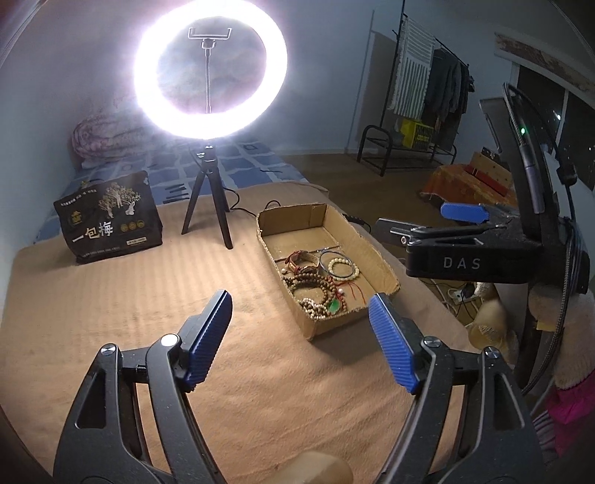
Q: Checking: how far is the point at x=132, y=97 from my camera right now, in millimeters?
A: 699 millimeters.
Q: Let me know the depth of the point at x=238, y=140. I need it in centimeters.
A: 111.6 centimeters.
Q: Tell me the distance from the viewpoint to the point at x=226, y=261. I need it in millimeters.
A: 422 millimeters.
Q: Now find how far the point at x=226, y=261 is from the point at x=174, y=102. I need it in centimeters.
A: 30.9 centimeters.
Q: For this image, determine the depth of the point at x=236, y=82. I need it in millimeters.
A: 314 millimeters.
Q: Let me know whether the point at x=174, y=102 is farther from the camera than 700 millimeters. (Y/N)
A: N.
